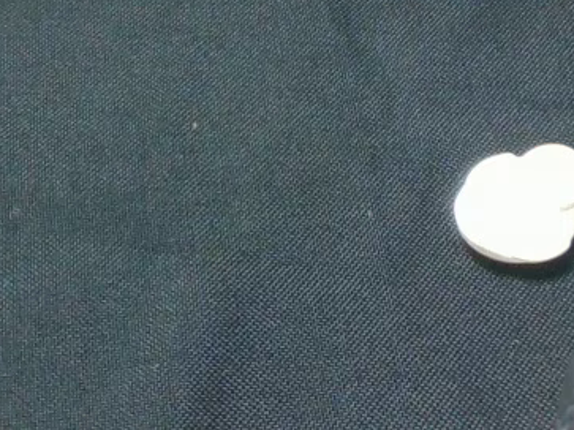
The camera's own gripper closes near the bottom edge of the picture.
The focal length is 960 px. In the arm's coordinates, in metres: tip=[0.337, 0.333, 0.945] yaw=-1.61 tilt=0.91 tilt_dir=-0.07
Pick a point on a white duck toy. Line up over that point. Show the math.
White duck toy: pixel (517, 203)
Spot straight below the gripper: below the image
Gap right in the image ≈ 0.107 m
Gap up in the image ≈ 0.132 m
Image right, in the arm's axes = (cos(yaw), sin(yaw)) = (cos(-1.61), sin(-1.61)) = (-0.039, -0.999)
Image up, in the arm's axes = (-sin(yaw), cos(yaw)) = (0.999, -0.039)
Move = gap right × image right + gap up × image up = 0.107 × (-0.039, -0.999) + 0.132 × (0.999, -0.039) = (0.128, -0.112) m
New position = tip + move = (0.337, 0.333) + (0.128, -0.112) = (0.465, 0.221) m
Distance to move = √(0.128² + (-0.112)²) = 0.170 m
Lined up already (within 0.02 m)? 0.170 ≥ 0.02, so no
